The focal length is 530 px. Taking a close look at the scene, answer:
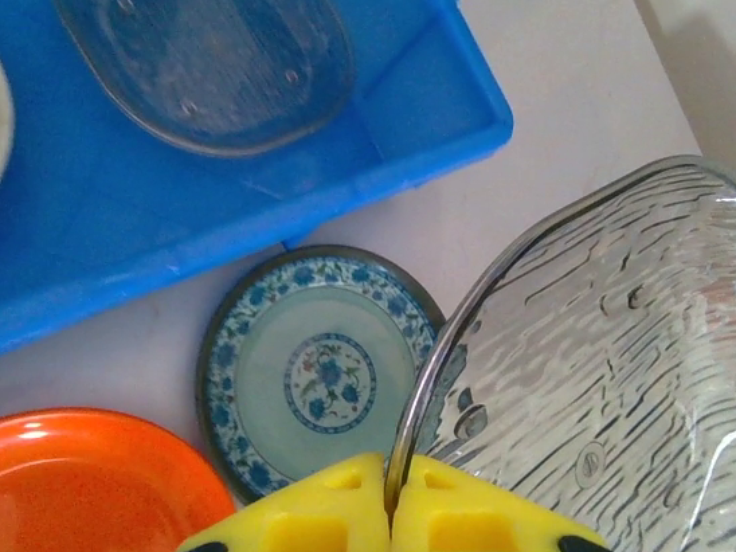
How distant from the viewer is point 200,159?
28.1 centimetres

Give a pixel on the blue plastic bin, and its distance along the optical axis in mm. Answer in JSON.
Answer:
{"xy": [398, 167], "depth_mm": 225}

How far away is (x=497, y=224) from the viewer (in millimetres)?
378

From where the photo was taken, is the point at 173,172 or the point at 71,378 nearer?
the point at 71,378

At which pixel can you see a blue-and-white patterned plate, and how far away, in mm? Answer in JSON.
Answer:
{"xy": [320, 370], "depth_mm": 286}

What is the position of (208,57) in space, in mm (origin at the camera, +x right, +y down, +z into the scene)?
(-86, -119, 290)

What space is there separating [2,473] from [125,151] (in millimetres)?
152

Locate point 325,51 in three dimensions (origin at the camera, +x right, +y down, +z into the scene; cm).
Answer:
(-2.5, -13.4, 31.8)

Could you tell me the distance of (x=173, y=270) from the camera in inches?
6.76

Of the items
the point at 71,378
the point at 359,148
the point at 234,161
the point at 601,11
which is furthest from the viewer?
the point at 601,11

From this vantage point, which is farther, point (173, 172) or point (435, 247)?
point (435, 247)

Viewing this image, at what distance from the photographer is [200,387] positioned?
244 millimetres

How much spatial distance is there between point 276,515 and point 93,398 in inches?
7.93

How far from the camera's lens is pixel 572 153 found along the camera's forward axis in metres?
0.44

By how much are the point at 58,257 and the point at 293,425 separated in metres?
0.14

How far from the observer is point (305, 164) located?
310mm

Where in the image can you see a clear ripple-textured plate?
(599,370)

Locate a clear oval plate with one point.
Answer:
(203, 46)

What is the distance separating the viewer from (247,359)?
26.8 cm

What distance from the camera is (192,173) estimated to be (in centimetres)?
27.7

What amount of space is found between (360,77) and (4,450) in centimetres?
26.2

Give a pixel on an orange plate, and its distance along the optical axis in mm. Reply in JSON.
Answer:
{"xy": [77, 516], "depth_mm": 217}
